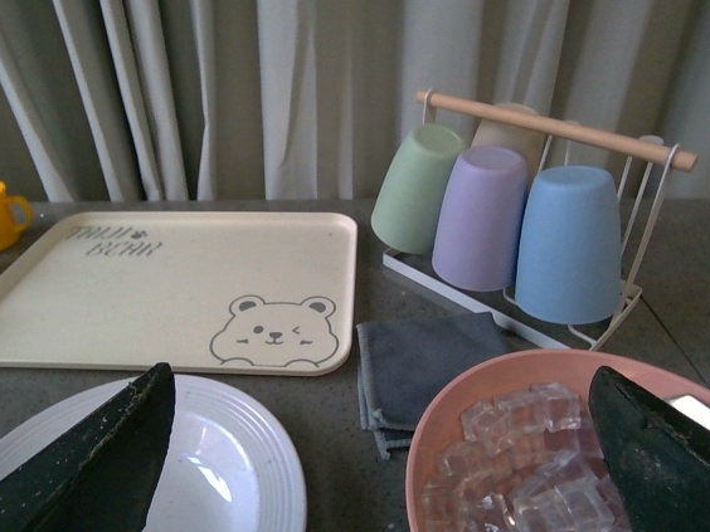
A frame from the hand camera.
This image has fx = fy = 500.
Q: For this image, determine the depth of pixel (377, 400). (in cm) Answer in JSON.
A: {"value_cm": 37.5}
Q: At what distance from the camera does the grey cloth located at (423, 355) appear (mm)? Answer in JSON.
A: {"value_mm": 414}
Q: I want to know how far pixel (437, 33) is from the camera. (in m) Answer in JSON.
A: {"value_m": 0.551}
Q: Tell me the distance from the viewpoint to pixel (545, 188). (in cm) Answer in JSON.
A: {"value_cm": 36.0}
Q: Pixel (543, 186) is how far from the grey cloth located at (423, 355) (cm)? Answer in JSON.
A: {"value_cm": 16.1}
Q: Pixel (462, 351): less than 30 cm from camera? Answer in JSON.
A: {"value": false}
